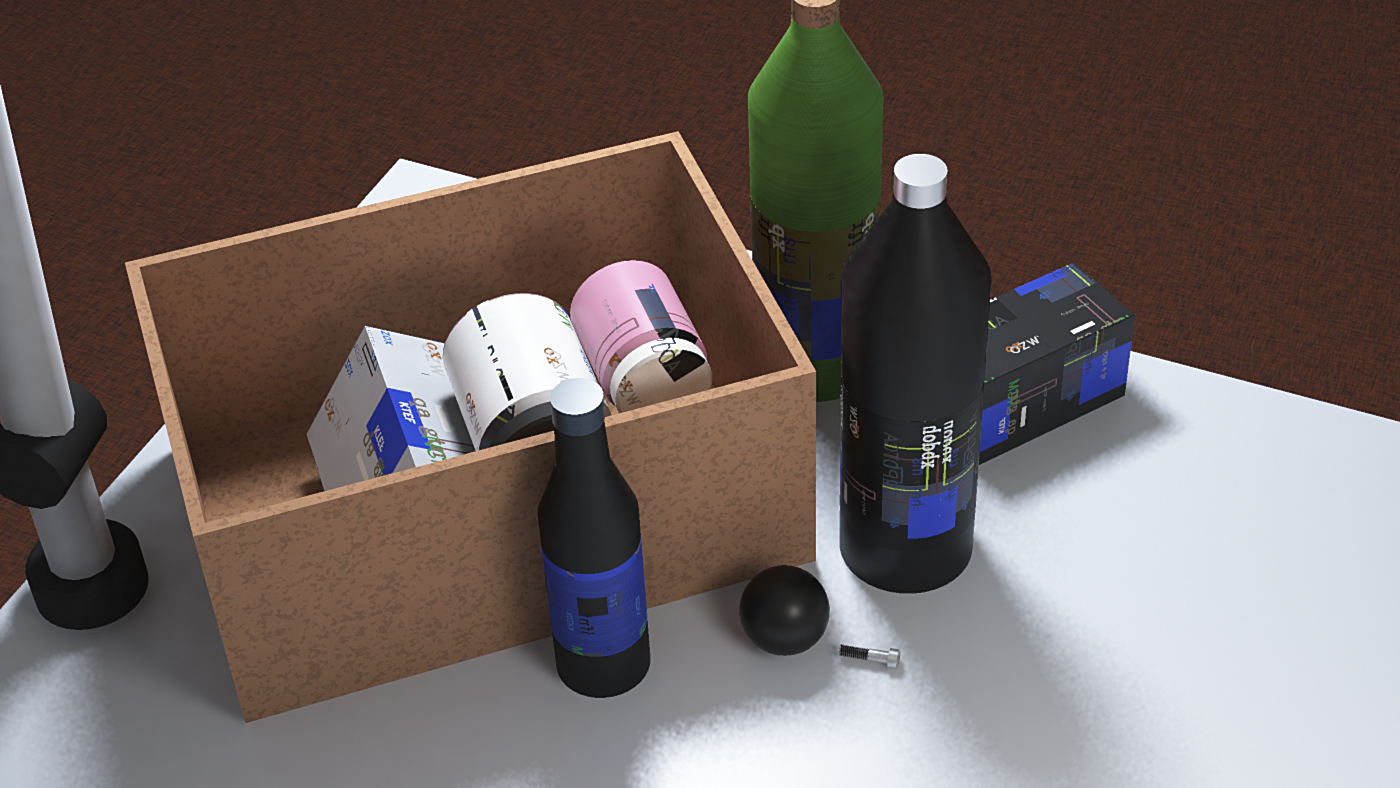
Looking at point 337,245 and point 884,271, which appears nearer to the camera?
point 884,271

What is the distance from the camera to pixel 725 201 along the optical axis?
285.0 centimetres

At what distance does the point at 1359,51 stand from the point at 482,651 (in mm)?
2014

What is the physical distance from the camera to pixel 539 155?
9.624 feet

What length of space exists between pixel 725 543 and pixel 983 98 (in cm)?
167.0

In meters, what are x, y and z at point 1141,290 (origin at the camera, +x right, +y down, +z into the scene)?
(0.530, -0.124, 2.697)

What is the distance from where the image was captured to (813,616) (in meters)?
1.386

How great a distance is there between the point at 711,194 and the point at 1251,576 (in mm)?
431

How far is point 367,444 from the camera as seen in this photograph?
144.5cm

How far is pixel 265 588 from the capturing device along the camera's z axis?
1324 millimetres

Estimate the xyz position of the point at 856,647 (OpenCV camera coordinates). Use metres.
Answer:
(0.098, 0.159, 1.410)

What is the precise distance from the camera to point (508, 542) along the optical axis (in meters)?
1.367

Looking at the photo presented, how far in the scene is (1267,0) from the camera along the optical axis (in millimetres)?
3133

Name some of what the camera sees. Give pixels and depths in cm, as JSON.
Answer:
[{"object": "bolt", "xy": [872, 655], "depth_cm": 140.4}]

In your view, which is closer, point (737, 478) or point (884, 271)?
point (884, 271)

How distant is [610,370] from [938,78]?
5.661 feet

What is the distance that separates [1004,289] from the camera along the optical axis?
2.707m

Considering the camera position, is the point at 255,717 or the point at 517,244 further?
the point at 517,244
